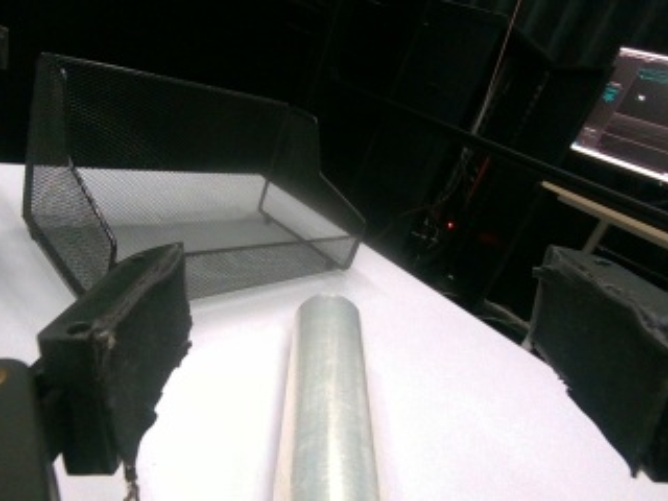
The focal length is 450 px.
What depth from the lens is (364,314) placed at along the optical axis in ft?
1.618

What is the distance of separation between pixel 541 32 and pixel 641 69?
1.581 feet

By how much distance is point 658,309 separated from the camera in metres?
0.072

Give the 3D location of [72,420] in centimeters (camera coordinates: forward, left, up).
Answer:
(6.1, 3.7, -2.4)

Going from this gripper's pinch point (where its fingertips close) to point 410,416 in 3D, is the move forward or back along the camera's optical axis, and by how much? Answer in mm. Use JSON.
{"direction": "forward", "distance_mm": 260}

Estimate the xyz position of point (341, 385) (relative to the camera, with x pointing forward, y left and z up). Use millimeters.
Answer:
(288, -4, -85)

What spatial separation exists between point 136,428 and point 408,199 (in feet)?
5.997

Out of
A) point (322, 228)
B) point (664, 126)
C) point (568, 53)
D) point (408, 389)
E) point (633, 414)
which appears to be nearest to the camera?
point (633, 414)

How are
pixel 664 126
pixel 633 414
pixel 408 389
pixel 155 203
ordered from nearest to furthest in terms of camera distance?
pixel 633 414, pixel 408 389, pixel 155 203, pixel 664 126

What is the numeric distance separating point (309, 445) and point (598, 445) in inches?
13.06

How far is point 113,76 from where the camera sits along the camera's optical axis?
405 mm

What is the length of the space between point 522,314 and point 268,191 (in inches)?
72.65

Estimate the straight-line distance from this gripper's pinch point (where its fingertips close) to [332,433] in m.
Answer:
0.166

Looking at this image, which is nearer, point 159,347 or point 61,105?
point 159,347

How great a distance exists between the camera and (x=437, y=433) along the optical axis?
1.204ft

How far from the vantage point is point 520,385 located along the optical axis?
0.479 m

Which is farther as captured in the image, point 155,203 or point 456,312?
point 456,312

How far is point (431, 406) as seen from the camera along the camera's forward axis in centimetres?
39.5

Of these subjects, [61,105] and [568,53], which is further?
[568,53]

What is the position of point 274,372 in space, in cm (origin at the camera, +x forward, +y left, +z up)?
(36.0, 4.8, -9.8)

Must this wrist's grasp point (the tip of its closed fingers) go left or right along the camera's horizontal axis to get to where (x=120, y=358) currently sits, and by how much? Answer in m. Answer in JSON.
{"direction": "left", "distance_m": 0.035}

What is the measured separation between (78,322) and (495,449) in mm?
387

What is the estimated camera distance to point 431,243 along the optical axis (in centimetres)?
204.3

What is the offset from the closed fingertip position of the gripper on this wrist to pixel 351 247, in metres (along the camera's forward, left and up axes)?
(0.421, -0.016, 0.012)

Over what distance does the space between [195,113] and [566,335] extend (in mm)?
469

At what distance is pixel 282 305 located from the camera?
45.1 centimetres

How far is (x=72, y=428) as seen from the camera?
61 millimetres
